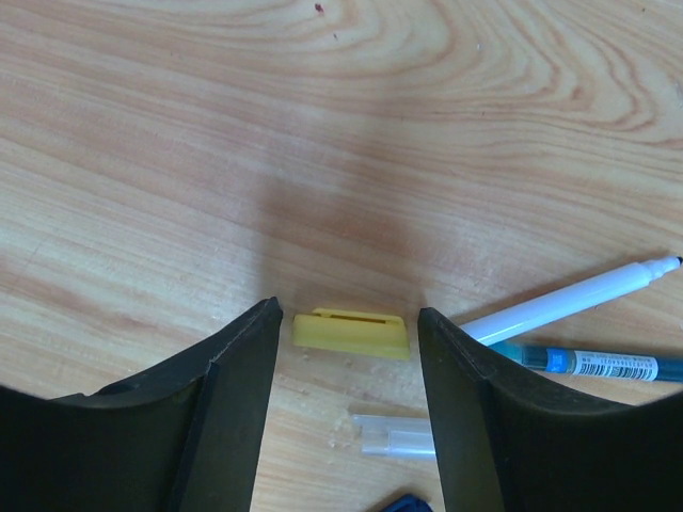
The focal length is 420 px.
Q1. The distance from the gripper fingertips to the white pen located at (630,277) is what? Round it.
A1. approx. 10 cm

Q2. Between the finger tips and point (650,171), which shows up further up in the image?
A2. point (650,171)

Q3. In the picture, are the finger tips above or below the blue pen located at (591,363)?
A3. above

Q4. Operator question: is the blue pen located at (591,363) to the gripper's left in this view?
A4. no

